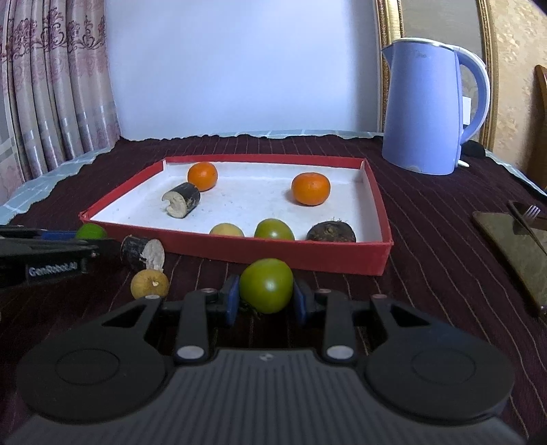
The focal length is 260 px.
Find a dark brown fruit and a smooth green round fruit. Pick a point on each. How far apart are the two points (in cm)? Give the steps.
Dark brown fruit: pixel (327, 230), depth ≈ 20.6 cm
Smooth green round fruit: pixel (266, 281), depth ≈ 12.6 cm
Gap across the image ≈ 5.5 cm
Depth gap = 20.6 − 12.6 = 8.0 cm
Total distance = √(gap across the image² + depth gap²) = √(5.5² + 8.0²) = 9.7 cm
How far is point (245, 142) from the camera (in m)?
0.557
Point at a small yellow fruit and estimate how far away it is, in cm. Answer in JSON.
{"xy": [149, 281], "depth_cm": 17.1}
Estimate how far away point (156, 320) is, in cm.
7.4
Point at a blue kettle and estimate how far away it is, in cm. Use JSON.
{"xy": [424, 133], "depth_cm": 34.6}
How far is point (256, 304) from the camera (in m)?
0.126
